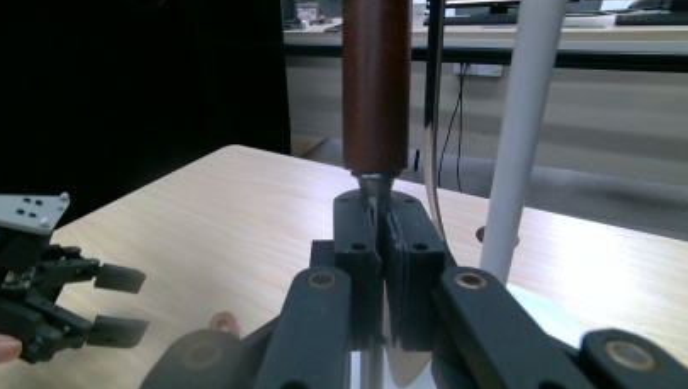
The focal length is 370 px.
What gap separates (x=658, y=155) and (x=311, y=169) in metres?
1.274

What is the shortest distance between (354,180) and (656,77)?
117.1 cm

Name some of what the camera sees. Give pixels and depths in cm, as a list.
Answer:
- pole [524,123]: 18.4 cm
- handle [376,78]: 9.4 cm

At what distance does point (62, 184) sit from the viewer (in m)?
1.206

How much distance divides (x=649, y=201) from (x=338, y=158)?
1462mm

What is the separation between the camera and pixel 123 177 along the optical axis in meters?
1.400

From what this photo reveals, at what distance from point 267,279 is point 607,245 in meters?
0.382

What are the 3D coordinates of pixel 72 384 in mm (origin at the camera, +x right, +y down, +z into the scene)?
(-229, 160, 304)

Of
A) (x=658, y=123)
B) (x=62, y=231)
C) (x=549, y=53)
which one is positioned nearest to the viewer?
(x=549, y=53)

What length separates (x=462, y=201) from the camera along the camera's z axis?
51.6 centimetres

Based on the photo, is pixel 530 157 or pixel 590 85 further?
pixel 590 85

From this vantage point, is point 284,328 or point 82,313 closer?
point 284,328

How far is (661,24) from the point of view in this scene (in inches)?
46.26

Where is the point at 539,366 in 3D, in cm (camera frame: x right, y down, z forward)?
(2.7, 2.4, 5.1)

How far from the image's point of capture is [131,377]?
30.6 centimetres

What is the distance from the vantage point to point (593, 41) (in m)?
1.153

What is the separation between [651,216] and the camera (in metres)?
1.500

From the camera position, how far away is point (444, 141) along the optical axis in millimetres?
1560
